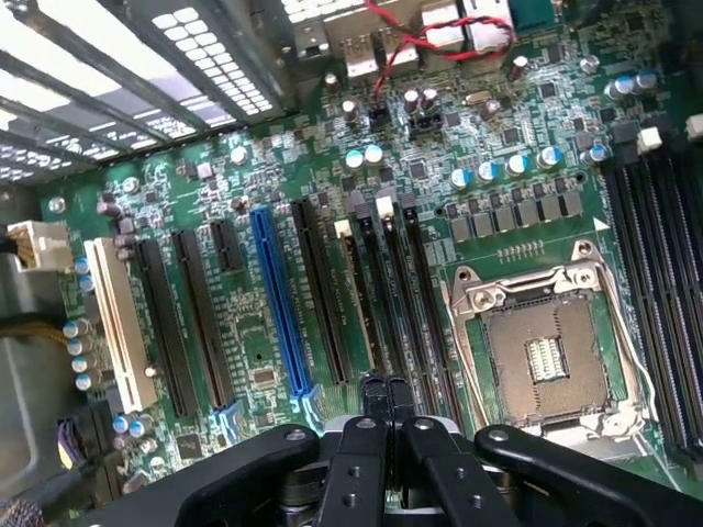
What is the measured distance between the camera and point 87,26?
0.388 ft

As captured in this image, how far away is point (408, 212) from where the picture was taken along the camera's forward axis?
193mm

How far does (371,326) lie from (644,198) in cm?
13.7

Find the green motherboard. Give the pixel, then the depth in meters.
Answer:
(254, 209), 0.209 meters

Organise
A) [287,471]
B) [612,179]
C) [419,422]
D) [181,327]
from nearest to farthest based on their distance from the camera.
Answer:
1. [287,471]
2. [419,422]
3. [612,179]
4. [181,327]

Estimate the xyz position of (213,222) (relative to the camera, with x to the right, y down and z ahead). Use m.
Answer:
(-0.065, -0.022, 0.205)

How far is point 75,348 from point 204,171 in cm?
11.0

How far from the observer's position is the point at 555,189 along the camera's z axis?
0.655 ft

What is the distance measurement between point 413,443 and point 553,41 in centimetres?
19.2

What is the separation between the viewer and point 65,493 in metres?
0.16

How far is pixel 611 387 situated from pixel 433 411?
0.08 m

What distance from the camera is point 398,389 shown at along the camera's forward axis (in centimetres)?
14.3

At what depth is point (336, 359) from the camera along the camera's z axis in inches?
8.00

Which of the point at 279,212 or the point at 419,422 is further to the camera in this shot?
the point at 279,212

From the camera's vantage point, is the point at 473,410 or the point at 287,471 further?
the point at 473,410

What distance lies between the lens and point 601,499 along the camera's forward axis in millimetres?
80

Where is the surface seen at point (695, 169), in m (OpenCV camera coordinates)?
(0.154, -0.044, 0.190)

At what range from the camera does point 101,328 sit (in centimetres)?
22.1
